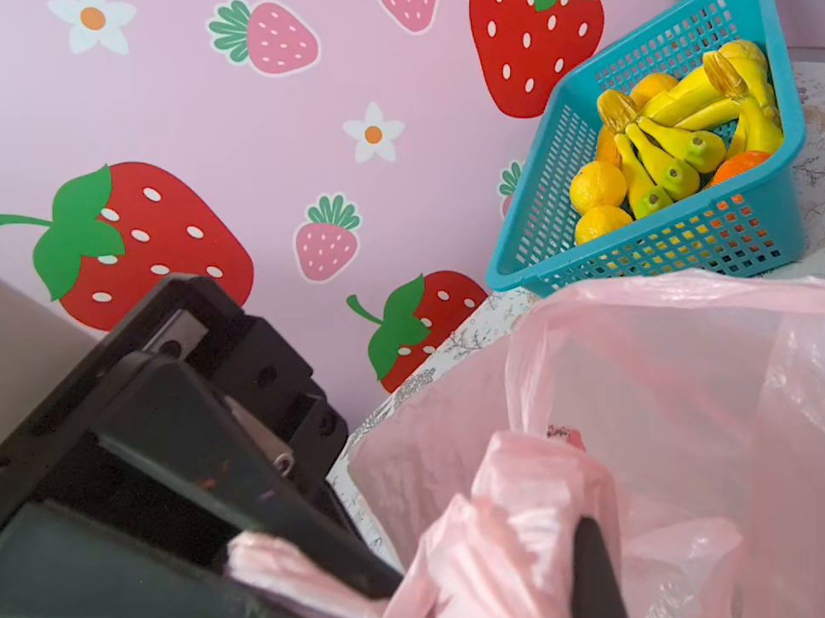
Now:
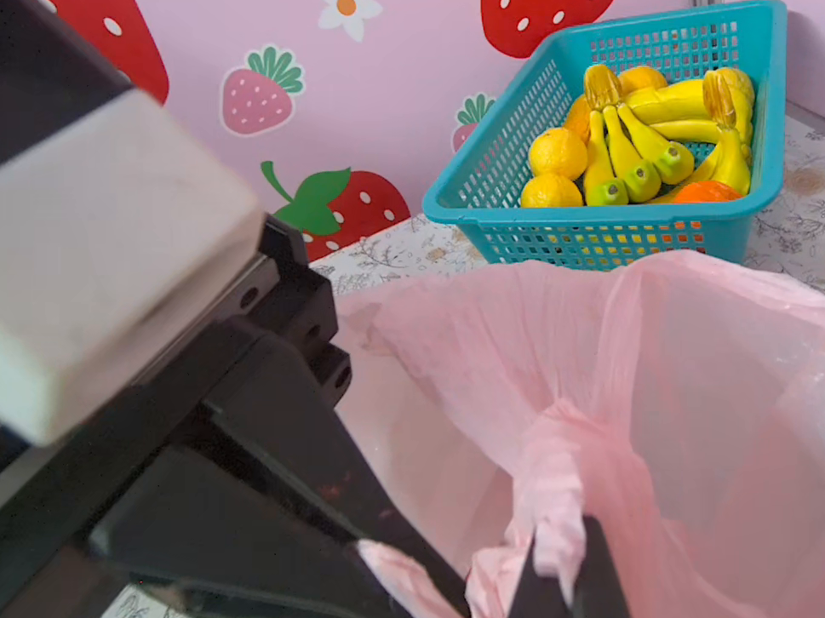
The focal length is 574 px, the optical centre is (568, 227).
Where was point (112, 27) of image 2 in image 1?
[195, 233]
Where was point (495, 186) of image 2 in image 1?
[549, 239]
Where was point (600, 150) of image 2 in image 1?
[635, 167]
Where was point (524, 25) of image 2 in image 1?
[530, 85]
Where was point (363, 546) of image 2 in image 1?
moved
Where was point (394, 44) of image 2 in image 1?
[424, 150]
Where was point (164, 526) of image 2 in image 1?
moved
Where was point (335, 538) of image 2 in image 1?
moved
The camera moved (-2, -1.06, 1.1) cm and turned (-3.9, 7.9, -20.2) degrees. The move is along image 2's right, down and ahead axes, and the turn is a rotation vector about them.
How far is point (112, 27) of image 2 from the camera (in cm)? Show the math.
Same point in image 1: (195, 233)
Lens distortion: small, but non-square pixels can throw off triangulation
Estimated depth ≈ 52.4 cm
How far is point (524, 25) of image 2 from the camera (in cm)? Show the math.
Same point in image 1: (530, 85)
Lens distortion: small, but non-square pixels can throw off triangulation
Estimated depth ≈ 66.7 cm
